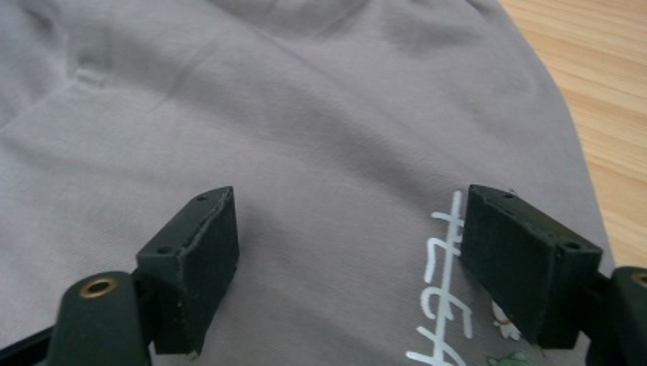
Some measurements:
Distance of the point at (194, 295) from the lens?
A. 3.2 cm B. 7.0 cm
B
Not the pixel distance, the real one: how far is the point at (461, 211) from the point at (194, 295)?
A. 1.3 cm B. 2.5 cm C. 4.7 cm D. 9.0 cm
D
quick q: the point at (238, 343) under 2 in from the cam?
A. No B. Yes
A
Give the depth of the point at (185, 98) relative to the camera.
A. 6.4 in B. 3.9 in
A
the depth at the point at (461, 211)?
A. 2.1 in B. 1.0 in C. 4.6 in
C
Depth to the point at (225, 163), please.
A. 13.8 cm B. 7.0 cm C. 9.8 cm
A
